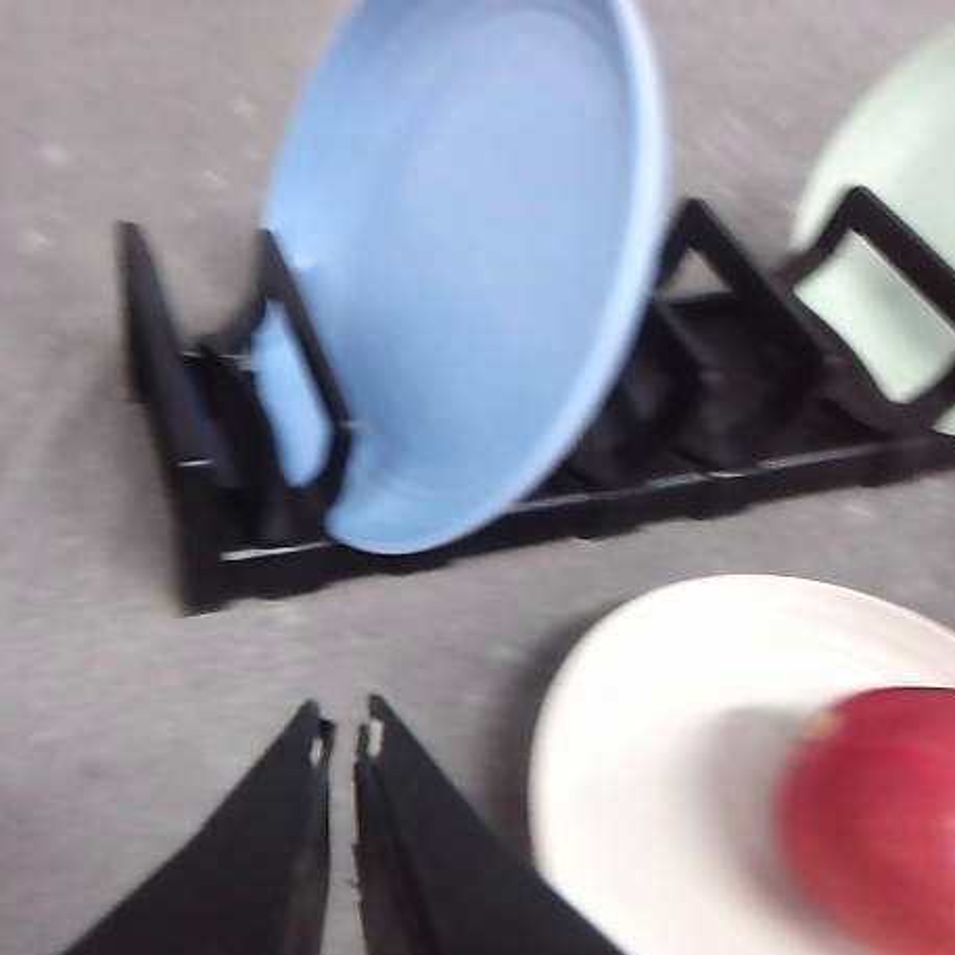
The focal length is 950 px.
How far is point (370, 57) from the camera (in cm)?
34.7
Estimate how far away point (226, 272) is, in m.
0.461
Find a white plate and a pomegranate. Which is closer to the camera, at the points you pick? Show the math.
White plate: at (673, 711), depth ≈ 32.8 cm
Pomegranate: at (882, 795), depth ≈ 25.1 cm
Compare the depths: 25.1 < 32.8
Answer: pomegranate
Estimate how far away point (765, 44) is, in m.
0.699
